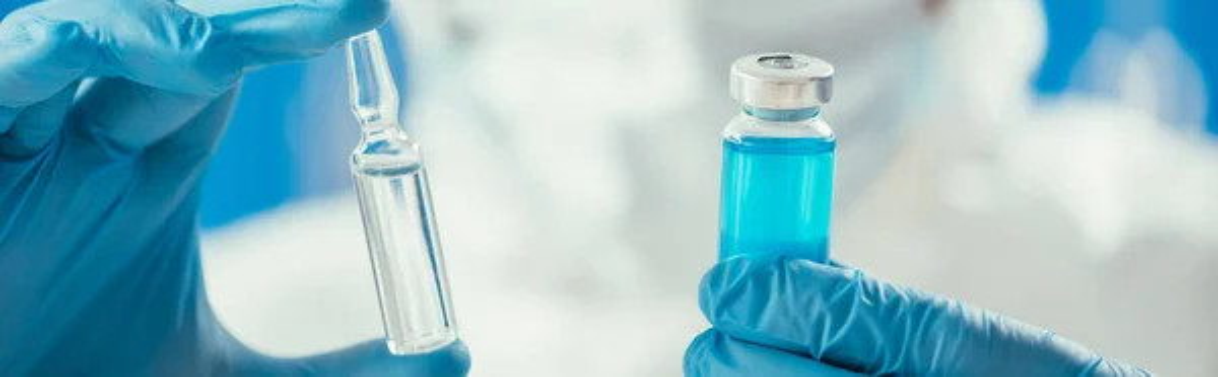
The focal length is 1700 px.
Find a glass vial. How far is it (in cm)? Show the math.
Location: (778, 159)
Edge pixels: (772, 254), (784, 53)
Apparent size = √((784 - 772)² + (254 - 53)²) = 201 px
Real size ≈ 4.1 cm
Depth = focal length · real size / apparent size = 1700 · 4.1 / 201 = 34.7 cm
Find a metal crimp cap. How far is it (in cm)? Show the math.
Location: (780, 82)
Edge pixels: (731, 80), (831, 82)
Apparent size = √((831 - 731)² + (82 - 80)²) = 100 px
Real size ≈ 1.9 cm
Depth = focal length · real size / apparent size = 1700 · 1.9 / 100 = 32.3 cm
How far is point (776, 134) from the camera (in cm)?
33.9
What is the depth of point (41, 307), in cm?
40.2
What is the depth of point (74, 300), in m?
0.409
